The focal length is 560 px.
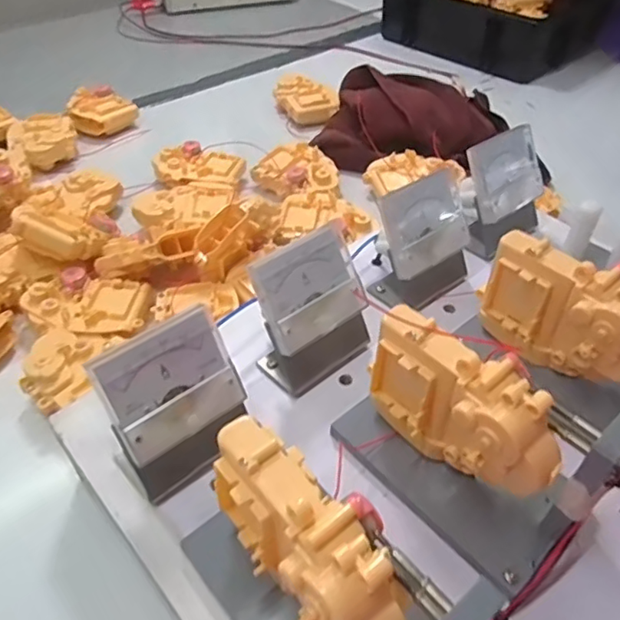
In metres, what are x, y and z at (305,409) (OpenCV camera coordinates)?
(-0.003, 0.058, 0.330)

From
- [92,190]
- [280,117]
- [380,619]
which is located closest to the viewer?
[380,619]

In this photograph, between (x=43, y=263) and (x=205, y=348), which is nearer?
(x=205, y=348)

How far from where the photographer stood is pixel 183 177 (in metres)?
0.580

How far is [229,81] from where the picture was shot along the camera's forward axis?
2.820ft

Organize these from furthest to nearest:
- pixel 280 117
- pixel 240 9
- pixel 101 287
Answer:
pixel 240 9 → pixel 280 117 → pixel 101 287

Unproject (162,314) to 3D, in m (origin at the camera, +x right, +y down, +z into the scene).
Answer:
(-0.116, 0.003, 0.441)

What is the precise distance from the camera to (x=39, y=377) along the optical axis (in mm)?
382

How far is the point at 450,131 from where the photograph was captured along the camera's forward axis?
2.022 ft

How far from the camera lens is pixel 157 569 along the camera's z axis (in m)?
0.261

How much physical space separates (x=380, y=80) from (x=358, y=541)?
58.8 cm

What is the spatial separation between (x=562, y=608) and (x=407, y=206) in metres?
0.236

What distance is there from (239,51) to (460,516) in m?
0.861

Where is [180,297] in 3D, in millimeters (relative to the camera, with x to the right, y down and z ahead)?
(-104, -10, 451)

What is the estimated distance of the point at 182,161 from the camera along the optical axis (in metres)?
0.597

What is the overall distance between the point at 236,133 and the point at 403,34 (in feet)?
1.279

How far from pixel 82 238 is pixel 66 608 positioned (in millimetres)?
280

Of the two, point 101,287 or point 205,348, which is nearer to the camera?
point 205,348

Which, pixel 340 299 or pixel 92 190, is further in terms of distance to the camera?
pixel 92 190

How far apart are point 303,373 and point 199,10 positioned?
941 mm

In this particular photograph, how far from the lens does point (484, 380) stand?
239 mm

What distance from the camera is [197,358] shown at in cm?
28.0

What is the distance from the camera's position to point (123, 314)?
43.5 cm
